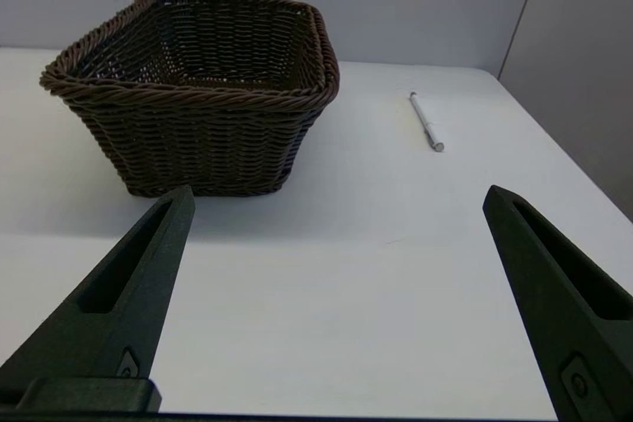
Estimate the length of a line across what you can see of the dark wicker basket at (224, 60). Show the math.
Physical size ~ 17.7 cm
Opposite edges: (62, 98), (333, 98)
Size in pixels = 333 - 62 = 271 px
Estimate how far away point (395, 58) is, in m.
0.604
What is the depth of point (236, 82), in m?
0.493
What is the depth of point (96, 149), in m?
0.390
